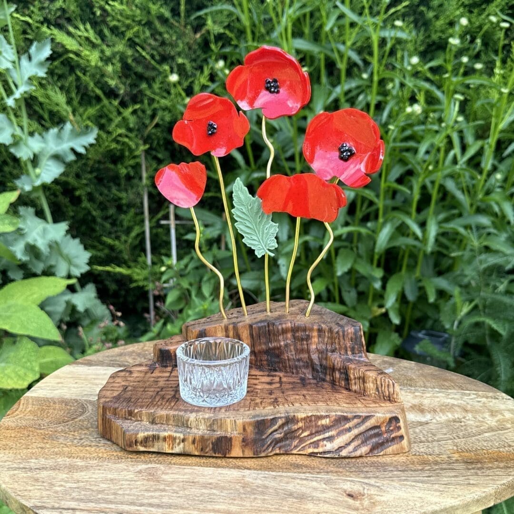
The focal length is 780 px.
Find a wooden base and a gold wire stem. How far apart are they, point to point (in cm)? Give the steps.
Wooden base: pixel (278, 398), depth ≈ 60.3 cm
Gold wire stem: pixel (267, 176), depth ≈ 67.9 cm
Offset in the image plane ≈ 17.9 cm
Depth offset = 67.9 - 60.3 = 7.6 cm
Straight-line distance = sqrt(offset in the image plane^2 + depth offset^2) = sqrt(17.9^2 + 7.6^2) = 19.4 cm
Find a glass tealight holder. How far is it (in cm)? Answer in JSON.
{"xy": [212, 371], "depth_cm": 58.9}
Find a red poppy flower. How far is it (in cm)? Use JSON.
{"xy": [302, 197], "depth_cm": 63.3}
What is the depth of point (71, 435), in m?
0.592
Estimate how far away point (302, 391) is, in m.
0.614
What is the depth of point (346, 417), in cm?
57.5
